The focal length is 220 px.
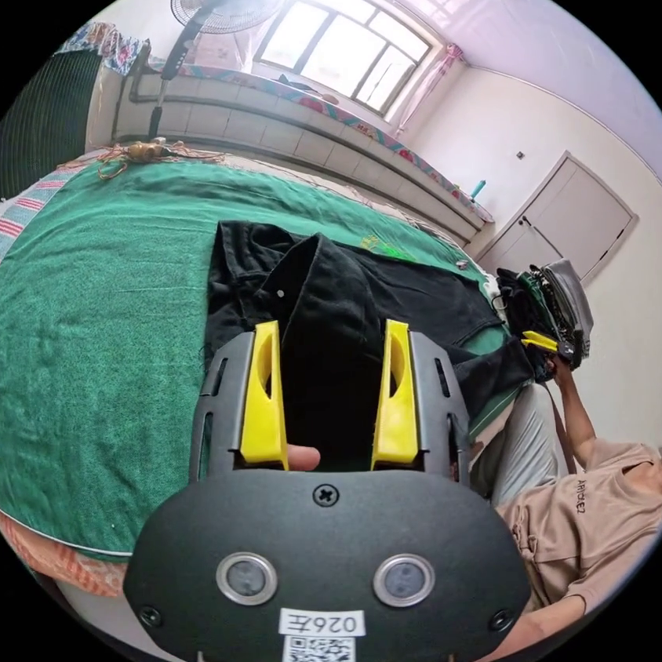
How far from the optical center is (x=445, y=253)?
0.859 m

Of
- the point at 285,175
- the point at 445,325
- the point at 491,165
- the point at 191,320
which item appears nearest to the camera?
the point at 191,320

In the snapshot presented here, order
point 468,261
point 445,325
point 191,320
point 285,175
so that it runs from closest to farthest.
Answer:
point 191,320 → point 445,325 → point 285,175 → point 468,261

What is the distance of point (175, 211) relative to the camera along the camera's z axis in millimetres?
305

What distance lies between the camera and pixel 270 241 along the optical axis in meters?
0.336

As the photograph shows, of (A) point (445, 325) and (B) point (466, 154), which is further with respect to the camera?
(B) point (466, 154)

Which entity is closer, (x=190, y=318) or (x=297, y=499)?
(x=297, y=499)

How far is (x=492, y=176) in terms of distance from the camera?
190.3cm

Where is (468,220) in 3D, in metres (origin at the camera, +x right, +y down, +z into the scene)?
(1.550, -1.231, 2.010)

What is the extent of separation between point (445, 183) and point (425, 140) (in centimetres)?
199.5

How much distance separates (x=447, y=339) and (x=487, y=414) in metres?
0.183

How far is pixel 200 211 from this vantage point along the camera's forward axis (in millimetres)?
334

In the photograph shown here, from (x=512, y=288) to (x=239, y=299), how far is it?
1.023 meters

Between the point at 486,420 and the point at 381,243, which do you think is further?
the point at 381,243

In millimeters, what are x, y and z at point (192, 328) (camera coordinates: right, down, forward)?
(-152, -2, 214)

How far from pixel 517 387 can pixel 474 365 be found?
0.329 meters

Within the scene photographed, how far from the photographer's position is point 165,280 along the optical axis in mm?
229

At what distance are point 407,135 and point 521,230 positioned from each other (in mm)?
2353

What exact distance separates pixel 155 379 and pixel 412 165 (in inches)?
75.29

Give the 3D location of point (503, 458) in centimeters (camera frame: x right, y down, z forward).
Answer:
(47.4, 35.3, 43.3)

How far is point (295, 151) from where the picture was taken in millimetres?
1072

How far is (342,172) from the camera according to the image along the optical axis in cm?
128.6

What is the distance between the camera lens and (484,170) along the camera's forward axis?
1963 mm
